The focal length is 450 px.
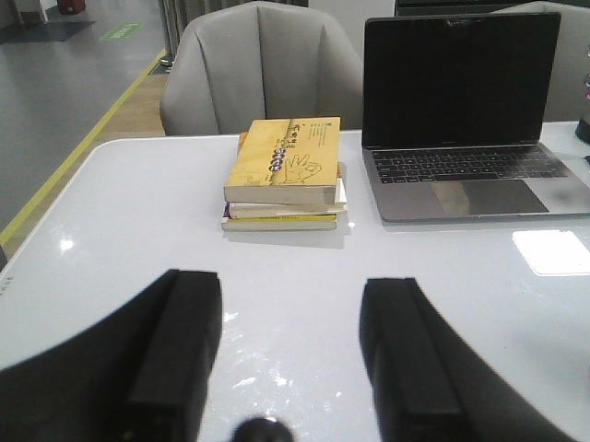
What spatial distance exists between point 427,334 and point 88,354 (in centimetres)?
6.1

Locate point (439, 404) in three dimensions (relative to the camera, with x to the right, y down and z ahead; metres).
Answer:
(0.022, 0.032, 0.071)

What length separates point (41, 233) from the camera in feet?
2.025

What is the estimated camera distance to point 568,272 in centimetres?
52.2

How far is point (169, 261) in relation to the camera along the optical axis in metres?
0.564

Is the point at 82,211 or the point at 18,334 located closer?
the point at 18,334

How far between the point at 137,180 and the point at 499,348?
1.851 ft

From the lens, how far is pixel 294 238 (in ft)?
1.944

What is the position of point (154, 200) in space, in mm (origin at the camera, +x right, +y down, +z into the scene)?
(-212, 0, 681)

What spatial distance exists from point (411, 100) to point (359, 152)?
0.394ft

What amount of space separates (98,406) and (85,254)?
565mm

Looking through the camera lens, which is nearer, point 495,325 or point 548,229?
point 495,325

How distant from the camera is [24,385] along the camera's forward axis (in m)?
0.065

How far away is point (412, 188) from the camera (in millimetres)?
665

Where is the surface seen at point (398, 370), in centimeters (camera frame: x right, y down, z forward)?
(1.8, 3.0, 7.9)

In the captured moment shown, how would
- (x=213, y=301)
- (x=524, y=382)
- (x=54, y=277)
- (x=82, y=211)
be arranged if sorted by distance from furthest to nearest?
(x=82, y=211), (x=54, y=277), (x=524, y=382), (x=213, y=301)

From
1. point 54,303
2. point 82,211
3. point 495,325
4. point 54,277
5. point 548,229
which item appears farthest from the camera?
point 82,211

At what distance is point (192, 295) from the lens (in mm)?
102

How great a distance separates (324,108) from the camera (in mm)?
1078

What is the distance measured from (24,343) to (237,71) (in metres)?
0.768

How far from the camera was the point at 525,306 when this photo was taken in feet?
1.582

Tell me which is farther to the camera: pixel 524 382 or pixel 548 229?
pixel 548 229

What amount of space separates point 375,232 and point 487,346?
201 millimetres
